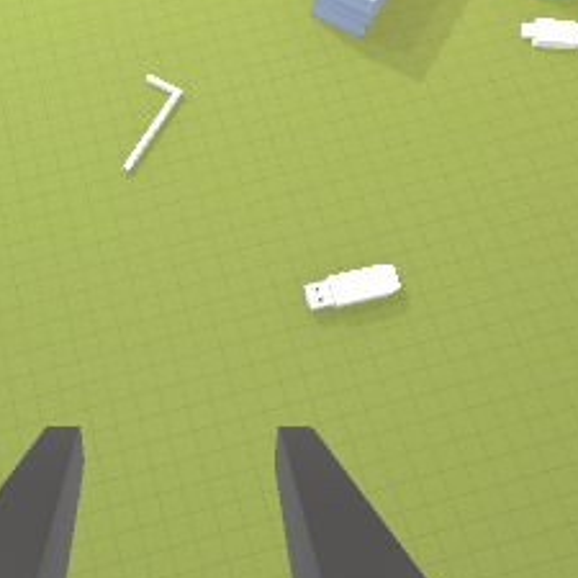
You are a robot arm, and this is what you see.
Could you tell me how far apart the surface at [561, 301] and the hex key seen at [157, 119] really are, in centimeters?
The actual distance between the surface at [561, 301] and the hex key seen at [157, 119] is close to 21.9 centimetres.
The surface at [263, 42] is it farther from camera than the surface at [39, 183]? Answer yes or no.
yes
How far off is the surface at [6, 420] from whoever took this picture, in centimeters?
Along the camera's viewing axis, the surface at [6, 420] is 24.3 centimetres out.
